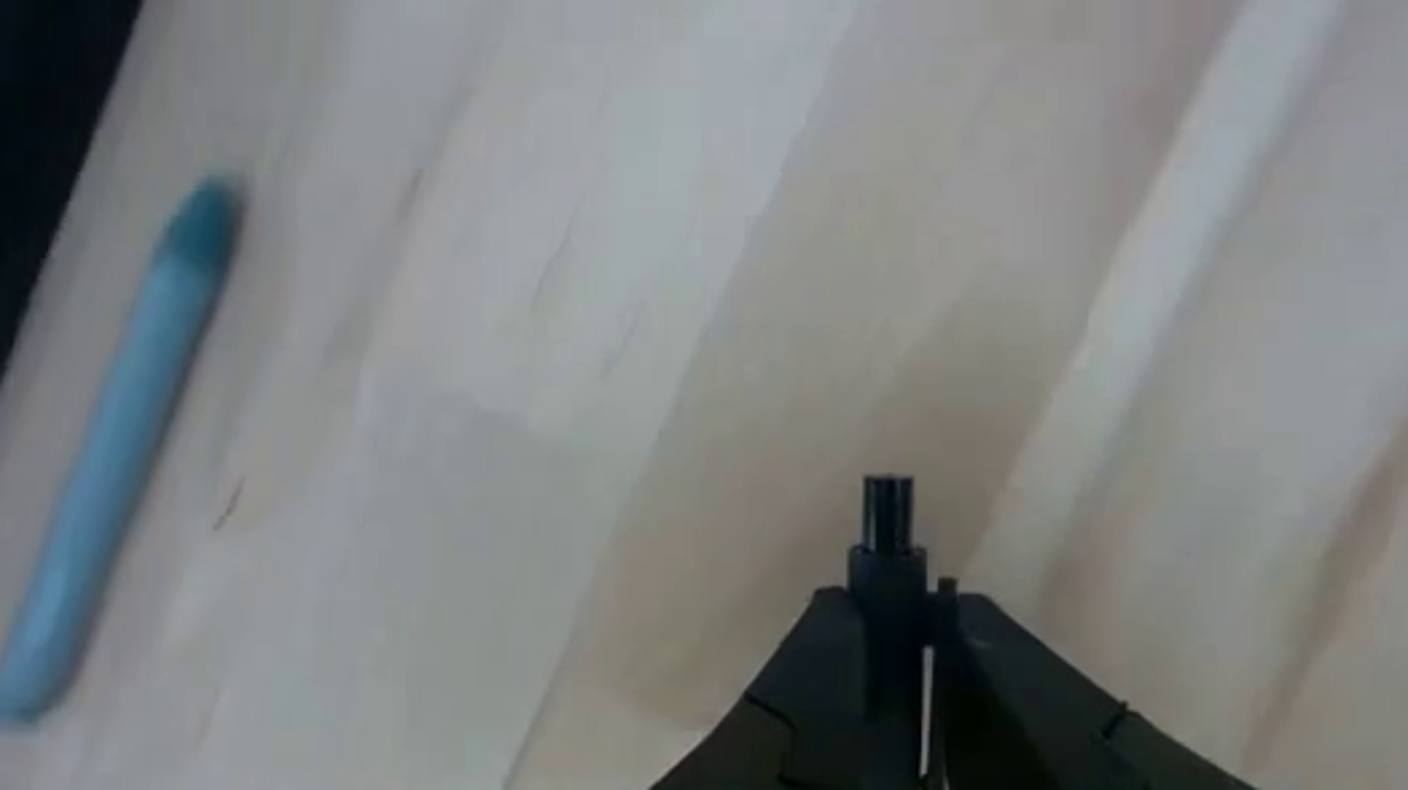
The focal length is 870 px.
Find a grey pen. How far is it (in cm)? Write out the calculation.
Position in the image: (194, 253)
Endpoints: (14, 723), (219, 180)
Apparent size = sqrt((219 - 14)**2 + (723 - 180)**2) = 580 px
True size ~ 8.8 cm
Depth = focal length * true size / apparent size = 870 * 8.8 / 580 = 13.2 cm
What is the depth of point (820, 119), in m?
0.12
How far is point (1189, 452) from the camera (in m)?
0.12
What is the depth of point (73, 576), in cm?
13.0
